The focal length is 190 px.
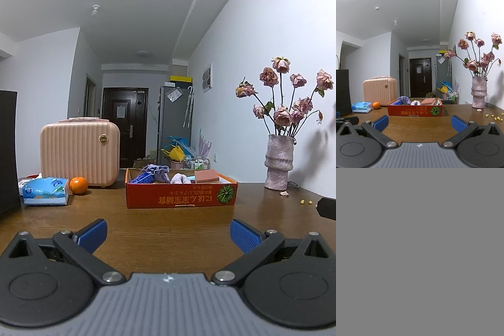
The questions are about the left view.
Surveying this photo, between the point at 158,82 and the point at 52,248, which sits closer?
the point at 52,248

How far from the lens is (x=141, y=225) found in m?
0.419

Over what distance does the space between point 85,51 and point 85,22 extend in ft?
2.239

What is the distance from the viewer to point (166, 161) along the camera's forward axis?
3357 mm

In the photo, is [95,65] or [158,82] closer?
[95,65]

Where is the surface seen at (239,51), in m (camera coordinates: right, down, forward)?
(0.653, -1.074, 1.463)

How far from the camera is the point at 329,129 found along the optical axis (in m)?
0.634

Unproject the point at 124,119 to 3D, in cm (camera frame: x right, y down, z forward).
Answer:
(-111.8, -126.2, 482.1)

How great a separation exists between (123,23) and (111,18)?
243 mm

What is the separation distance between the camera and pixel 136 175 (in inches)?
28.24

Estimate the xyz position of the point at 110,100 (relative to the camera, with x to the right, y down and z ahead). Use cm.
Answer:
(-150.7, -174.2, 467.8)

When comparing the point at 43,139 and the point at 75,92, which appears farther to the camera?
the point at 75,92

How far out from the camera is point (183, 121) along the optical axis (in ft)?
10.745

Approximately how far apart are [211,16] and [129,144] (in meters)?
3.681

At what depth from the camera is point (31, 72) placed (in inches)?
90.46

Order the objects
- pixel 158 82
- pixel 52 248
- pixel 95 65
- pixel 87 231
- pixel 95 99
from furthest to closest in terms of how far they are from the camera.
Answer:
pixel 158 82
pixel 95 99
pixel 95 65
pixel 87 231
pixel 52 248

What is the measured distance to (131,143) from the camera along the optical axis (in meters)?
4.958

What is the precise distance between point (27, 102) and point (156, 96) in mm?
3230

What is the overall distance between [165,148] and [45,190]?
2728 millimetres

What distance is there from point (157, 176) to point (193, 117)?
2.770 metres

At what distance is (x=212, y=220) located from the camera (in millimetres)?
461

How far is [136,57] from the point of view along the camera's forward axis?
388.1cm

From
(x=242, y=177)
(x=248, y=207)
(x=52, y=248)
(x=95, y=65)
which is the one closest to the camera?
(x=52, y=248)
